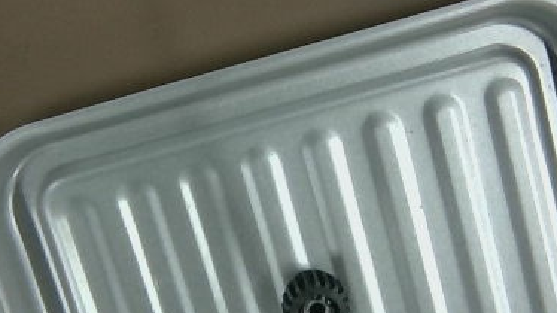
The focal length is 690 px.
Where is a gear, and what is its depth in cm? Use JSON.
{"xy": [316, 307], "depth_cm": 21.9}
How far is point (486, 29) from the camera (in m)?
0.216
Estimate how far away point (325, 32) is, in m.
0.217
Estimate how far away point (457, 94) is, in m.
0.220
